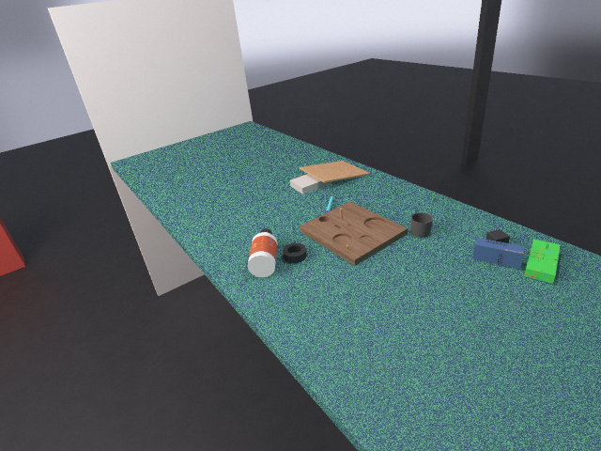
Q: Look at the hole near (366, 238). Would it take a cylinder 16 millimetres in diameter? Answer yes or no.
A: Yes.
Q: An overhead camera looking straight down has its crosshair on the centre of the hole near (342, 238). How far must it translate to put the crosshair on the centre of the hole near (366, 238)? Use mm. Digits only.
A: 55
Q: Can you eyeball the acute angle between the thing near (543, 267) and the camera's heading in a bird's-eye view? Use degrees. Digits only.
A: 36
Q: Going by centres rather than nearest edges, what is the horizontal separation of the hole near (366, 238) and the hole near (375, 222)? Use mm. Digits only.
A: 71
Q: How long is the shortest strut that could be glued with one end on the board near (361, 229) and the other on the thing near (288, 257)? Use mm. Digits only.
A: 45
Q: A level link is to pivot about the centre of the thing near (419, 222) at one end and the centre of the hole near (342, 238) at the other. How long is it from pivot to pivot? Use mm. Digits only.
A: 189
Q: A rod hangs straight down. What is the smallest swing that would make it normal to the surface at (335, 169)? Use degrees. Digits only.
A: 10
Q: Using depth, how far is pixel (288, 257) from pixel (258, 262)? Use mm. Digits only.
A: 78
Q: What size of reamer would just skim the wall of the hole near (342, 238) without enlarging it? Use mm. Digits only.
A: 43
